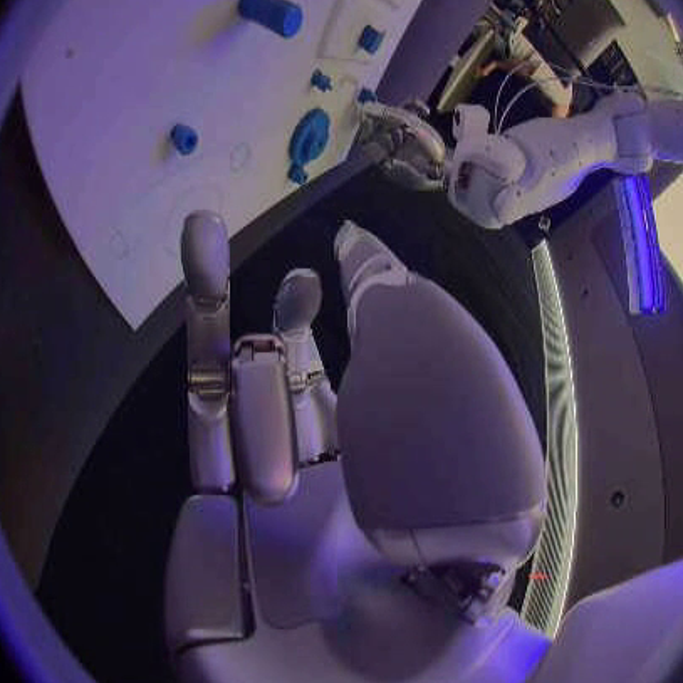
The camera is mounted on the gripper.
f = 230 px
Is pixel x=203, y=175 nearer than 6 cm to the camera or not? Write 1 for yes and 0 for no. 0
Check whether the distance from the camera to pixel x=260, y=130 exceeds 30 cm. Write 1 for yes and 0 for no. 0
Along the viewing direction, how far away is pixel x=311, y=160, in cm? It's 23.8 cm away.
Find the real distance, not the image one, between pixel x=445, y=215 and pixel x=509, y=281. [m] 0.697 m
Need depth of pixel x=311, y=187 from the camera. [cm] Approximately 35.6 cm.
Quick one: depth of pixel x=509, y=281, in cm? 148.1 cm.
